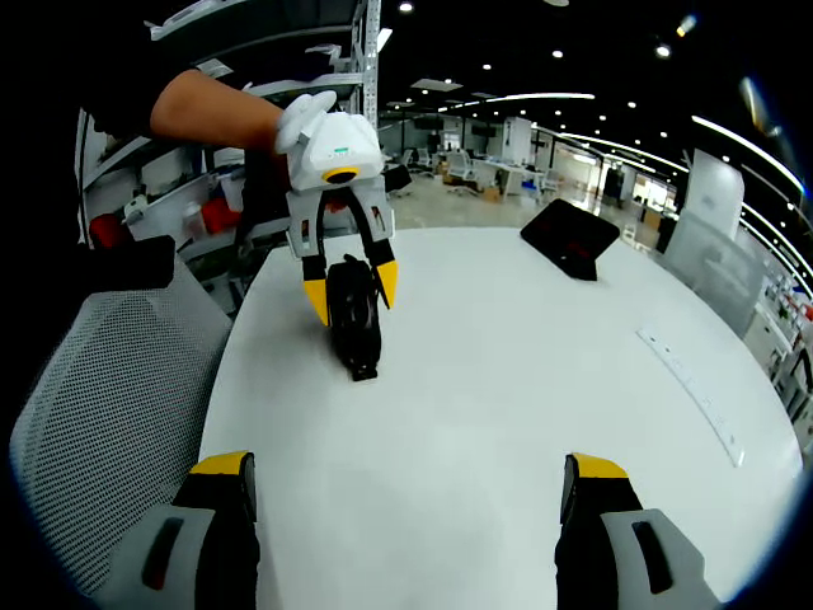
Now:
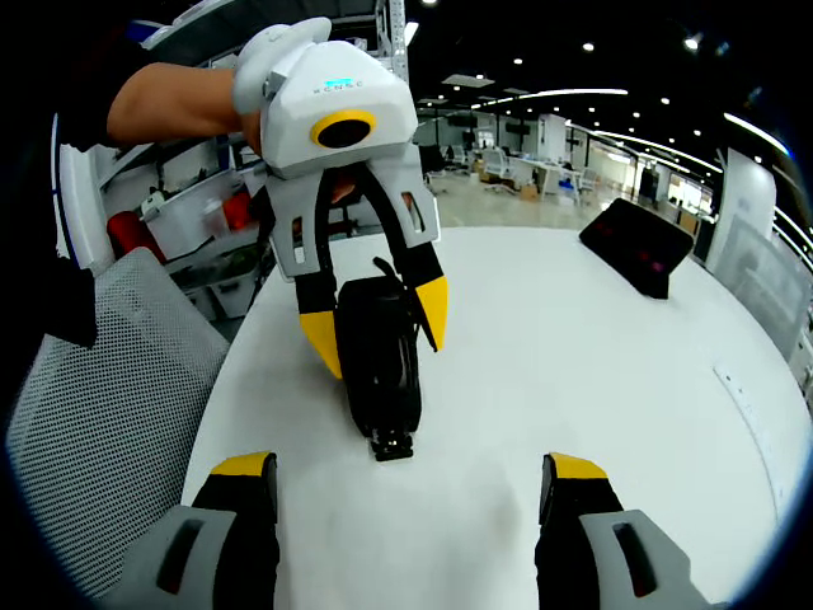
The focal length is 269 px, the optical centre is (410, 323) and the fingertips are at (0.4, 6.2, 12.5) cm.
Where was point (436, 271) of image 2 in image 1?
[390, 257]
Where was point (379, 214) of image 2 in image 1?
[356, 219]
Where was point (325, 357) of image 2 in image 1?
[318, 310]
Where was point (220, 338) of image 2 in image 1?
[224, 316]
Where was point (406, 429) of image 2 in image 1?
[371, 357]
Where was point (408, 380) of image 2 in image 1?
[372, 323]
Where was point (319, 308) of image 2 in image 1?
[317, 277]
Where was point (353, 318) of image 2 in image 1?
[337, 284]
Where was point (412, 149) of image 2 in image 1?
[379, 179]
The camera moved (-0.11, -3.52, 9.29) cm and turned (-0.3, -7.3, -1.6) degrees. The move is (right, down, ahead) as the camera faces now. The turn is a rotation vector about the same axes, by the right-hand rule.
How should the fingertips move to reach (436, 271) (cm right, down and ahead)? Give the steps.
In image 1: (390, 257)
Lens distortion: too large to triangulate
Depth ≈ 16.0 cm
Right of the camera = (x − centre x) × depth / focal length = (436 − 410) × 16.0 / 269 = 1.5 cm
Down from the camera = (y − centre y) × depth / focal length = (271 − 323) × 16.0 / 269 = -3.1 cm
Offset = (right, down, depth) − fingertips = (1.5, -3.1, 16.0) − (0.4, 6.2, 12.5) = (1.1, -9.3, 3.5) cm
Between the fingers? no
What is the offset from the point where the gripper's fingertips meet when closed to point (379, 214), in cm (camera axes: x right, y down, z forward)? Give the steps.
In image 1: (356, 219)
Lens distortion: too large to triangulate
Depth ≈ 15.8 cm
Right of the camera ≈ -1.9 cm
Down from the camera ≈ -6.8 cm
Offset = (right, down, depth) − fingertips = (-1.9, -6.8, 15.8) − (0.4, 6.2, 12.5) = (-2.3, -13.0, 3.3) cm
Between the fingers? no
